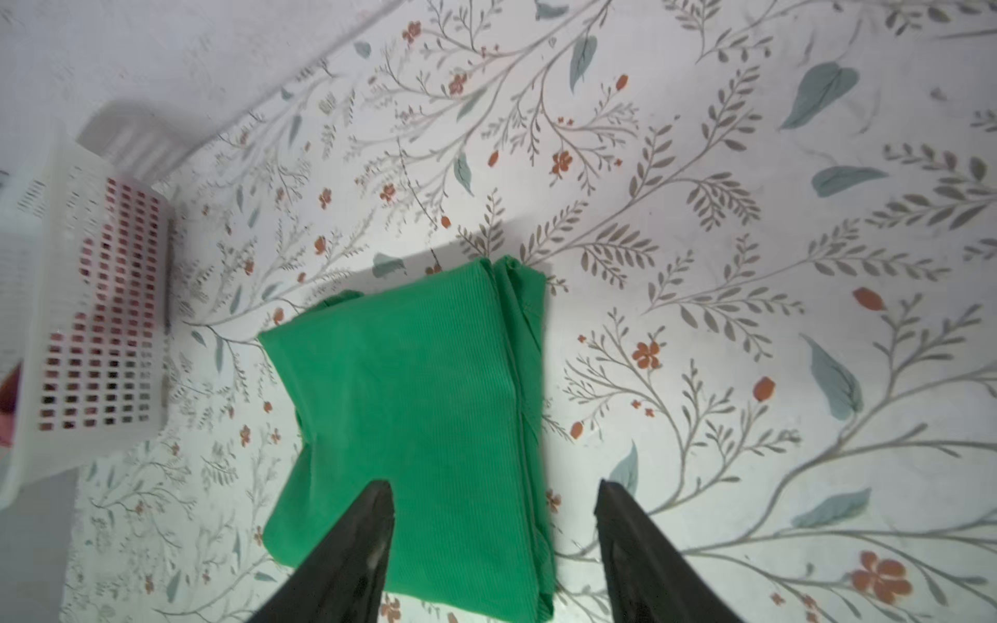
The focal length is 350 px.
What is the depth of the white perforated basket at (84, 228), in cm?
33.2
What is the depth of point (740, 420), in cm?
15.4
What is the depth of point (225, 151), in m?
0.404
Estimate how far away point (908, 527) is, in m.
0.127
